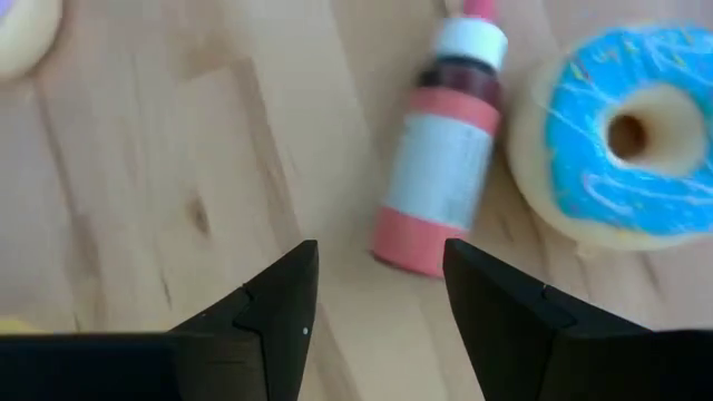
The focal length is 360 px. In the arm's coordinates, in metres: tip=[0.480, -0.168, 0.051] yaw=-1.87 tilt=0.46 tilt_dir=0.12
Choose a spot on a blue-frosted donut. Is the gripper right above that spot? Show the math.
Blue-frosted donut: pixel (607, 145)
Going straight down, the gripper lands at: (394, 255)
Error right in the image ≈ 0.075 m
Error up in the image ≈ 0.040 m
Image right, in the arm's axes = (cos(yaw), sin(yaw)) = (cos(-1.87), sin(-1.87)) = (-0.295, -0.956)
Image up, in the arm's axes = (-sin(yaw), cos(yaw)) = (0.956, -0.295)
Move = error right * image right + error up * image up = 0.075 * (-0.295, -0.956) + 0.040 * (0.956, -0.295) = (0.016, -0.084) m
New position = tip + move = (0.480, -0.168) + (0.016, -0.084) = (0.496, -0.252) m
Distance to move = sqrt(0.016^2 + (-0.084)^2) = 0.086 m
Lined up (within 0.02 m)? 0.086 >= 0.02, so no
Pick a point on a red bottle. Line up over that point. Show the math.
Red bottle: pixel (436, 186)
Going straight down, the gripper lands at: (394, 255)
Error right in the image ≈ 0.014 m
Error up in the image ≈ 0.024 m
Image right, in the arm's axes = (cos(yaw), sin(yaw)) = (cos(-1.87), sin(-1.87)) = (-0.295, -0.956)
Image up, in the arm's axes = (-sin(yaw), cos(yaw)) = (0.956, -0.295)
Move = error right * image right + error up * image up = 0.014 * (-0.295, -0.956) + 0.024 * (0.956, -0.295) = (0.019, -0.020) m
New position = tip + move = (0.480, -0.168) + (0.019, -0.020) = (0.499, -0.188) m
Distance to move = sqrt(0.019^2 + (-0.020)^2) = 0.028 m
Lined up already (within 0.02 m)? 0.028 >= 0.02, so no
